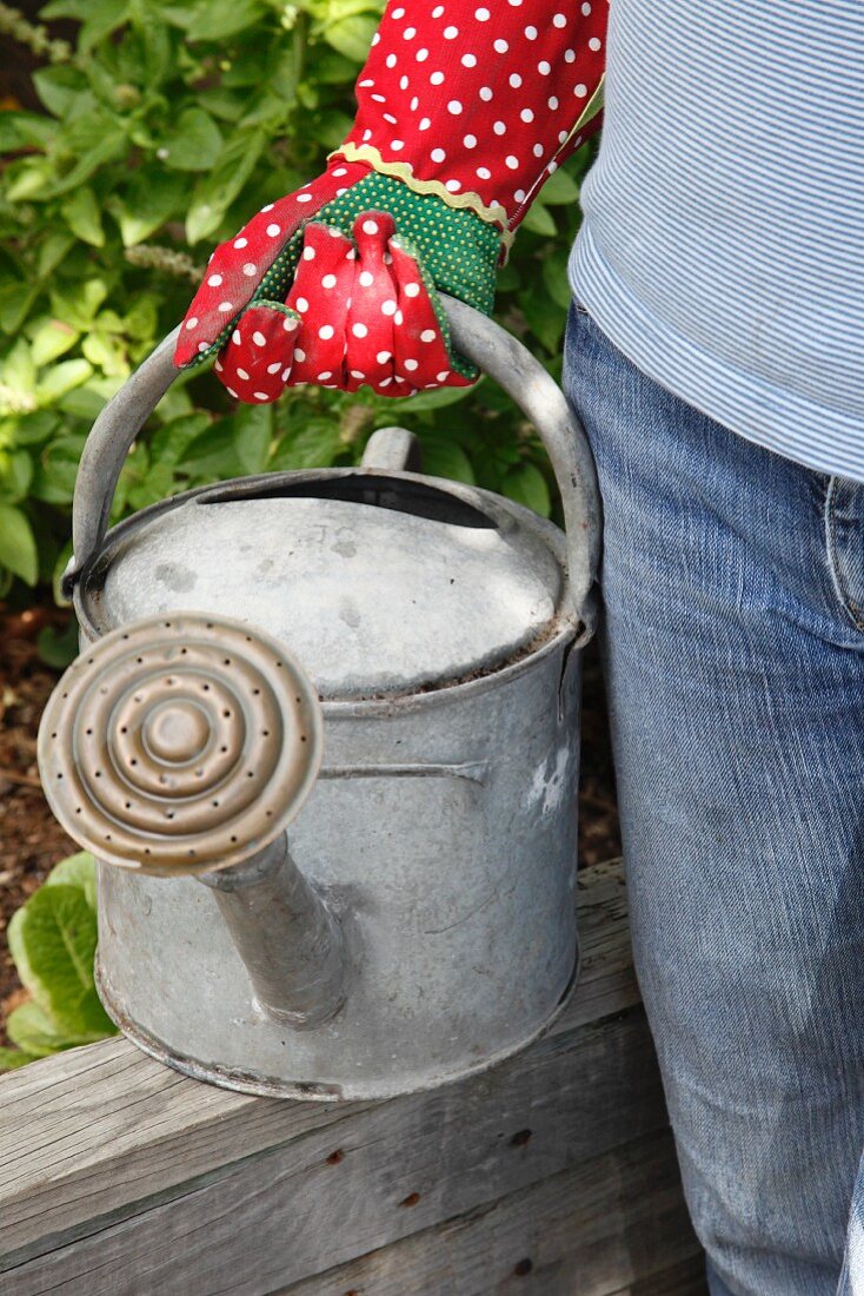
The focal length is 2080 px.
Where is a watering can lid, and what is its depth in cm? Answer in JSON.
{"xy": [351, 575], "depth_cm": 98.9}
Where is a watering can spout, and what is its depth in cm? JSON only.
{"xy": [203, 786], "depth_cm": 79.6}
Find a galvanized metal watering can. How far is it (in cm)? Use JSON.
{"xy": [331, 740], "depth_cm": 96.5}
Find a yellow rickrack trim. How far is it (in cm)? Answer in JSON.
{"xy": [425, 184], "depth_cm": 98.4}
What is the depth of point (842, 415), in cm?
85.2
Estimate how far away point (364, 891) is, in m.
1.00
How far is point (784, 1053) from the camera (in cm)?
102.5
